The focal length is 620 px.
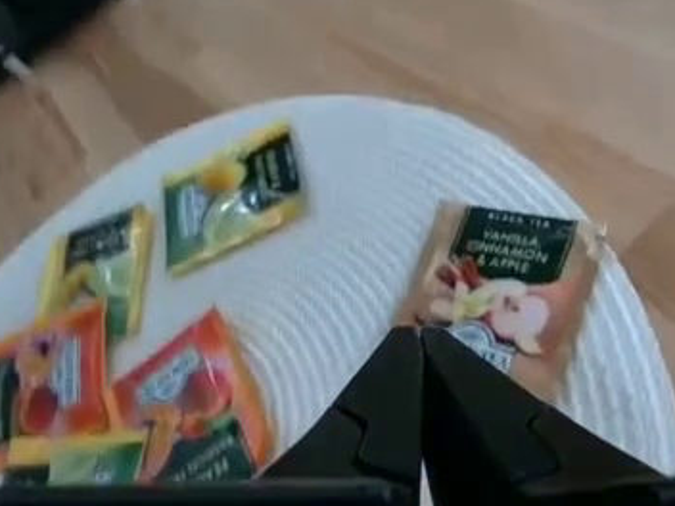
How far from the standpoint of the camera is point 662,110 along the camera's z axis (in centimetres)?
23.5

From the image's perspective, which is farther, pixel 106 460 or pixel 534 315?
pixel 106 460

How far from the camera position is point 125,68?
0.44 meters

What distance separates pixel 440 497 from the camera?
86 mm

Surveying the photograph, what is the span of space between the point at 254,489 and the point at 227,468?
0.661 ft

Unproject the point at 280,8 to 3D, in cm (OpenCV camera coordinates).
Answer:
(-3.6, -15.6, 39.6)

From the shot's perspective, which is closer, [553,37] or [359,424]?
[359,424]

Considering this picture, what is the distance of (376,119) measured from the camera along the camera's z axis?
11.75 inches

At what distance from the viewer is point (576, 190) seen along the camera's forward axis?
232 mm

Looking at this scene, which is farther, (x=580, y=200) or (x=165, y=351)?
(x=165, y=351)

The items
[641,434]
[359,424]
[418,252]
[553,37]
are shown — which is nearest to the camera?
[359,424]

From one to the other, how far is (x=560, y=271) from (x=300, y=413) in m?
0.11

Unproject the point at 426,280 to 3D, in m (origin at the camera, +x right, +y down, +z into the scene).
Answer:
(0.034, 0.010, 0.233)

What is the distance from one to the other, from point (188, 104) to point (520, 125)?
0.21 m

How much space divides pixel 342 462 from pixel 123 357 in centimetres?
24.2

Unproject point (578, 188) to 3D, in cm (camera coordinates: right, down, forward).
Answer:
(9.2, -2.4, 23.2)

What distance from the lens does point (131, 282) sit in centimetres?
30.4

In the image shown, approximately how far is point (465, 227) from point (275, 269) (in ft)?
0.28

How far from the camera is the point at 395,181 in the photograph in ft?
0.89

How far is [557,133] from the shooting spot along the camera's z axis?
0.25m

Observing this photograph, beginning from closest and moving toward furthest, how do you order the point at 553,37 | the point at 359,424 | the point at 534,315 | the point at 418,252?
the point at 359,424 → the point at 534,315 → the point at 418,252 → the point at 553,37

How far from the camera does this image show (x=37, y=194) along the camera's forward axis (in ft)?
1.30

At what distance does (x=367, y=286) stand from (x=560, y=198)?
81 mm
